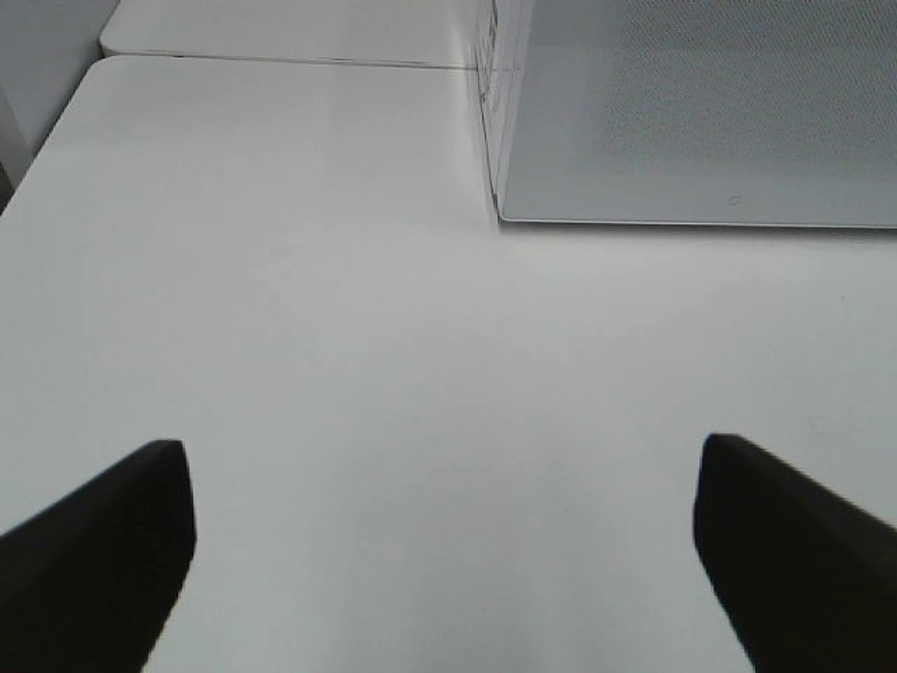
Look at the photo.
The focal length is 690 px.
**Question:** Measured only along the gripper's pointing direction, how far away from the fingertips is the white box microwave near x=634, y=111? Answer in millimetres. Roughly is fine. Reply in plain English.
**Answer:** 364 millimeters.

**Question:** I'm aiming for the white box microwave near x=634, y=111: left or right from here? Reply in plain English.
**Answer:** Right, no doubt.

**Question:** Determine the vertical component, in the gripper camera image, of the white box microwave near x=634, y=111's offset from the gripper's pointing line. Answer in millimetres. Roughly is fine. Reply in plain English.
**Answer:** Nudge it 30 millimeters up.

